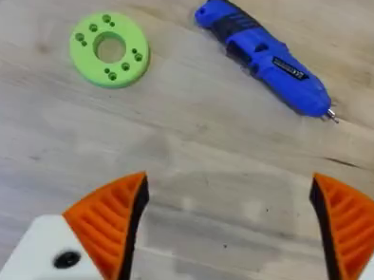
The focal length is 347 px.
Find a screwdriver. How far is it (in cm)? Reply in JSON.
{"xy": [267, 56], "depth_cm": 43.7}
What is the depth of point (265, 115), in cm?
48.4
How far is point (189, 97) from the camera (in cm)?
46.5
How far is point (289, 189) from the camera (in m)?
0.486
